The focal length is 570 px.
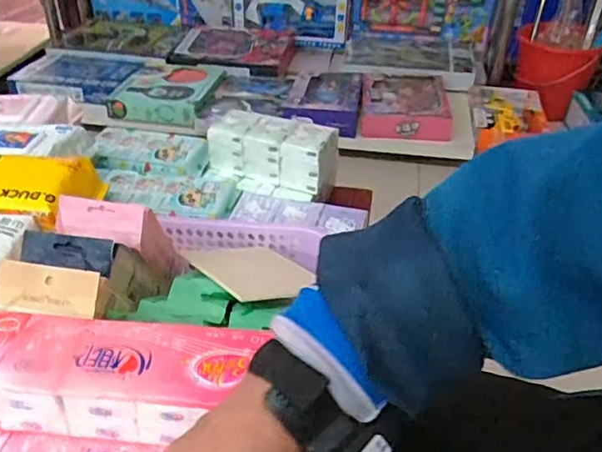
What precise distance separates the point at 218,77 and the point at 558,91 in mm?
1212

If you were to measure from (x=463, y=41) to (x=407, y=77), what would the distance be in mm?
385

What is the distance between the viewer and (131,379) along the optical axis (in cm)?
39.9

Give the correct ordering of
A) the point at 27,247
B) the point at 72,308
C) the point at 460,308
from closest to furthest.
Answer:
1. the point at 460,308
2. the point at 72,308
3. the point at 27,247

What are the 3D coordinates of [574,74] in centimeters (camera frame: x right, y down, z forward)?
(90.0, -49.8, 193.8)

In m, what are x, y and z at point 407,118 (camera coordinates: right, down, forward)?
(0.327, -0.330, 1.784)

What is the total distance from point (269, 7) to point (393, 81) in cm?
84.9

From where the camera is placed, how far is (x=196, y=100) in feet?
6.960

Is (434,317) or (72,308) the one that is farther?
(72,308)

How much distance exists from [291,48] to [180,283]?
197.0 cm

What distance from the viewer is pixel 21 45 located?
257.1 centimetres

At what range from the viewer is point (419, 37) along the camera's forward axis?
7.515ft

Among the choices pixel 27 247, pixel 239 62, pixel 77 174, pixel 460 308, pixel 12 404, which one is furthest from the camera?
pixel 239 62

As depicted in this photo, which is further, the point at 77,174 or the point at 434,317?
the point at 77,174

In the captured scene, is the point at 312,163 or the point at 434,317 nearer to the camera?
the point at 434,317

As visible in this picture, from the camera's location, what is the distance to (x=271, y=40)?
238.3 cm

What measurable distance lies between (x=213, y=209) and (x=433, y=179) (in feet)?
4.102

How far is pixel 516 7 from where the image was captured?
1872 millimetres

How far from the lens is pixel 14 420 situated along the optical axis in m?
0.413

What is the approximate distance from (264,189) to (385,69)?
4.967ft

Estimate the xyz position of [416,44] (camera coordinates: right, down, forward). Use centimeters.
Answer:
(45.3, -71.1, 227.6)

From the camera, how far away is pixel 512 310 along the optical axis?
11.33 inches

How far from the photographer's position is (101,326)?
0.438 metres
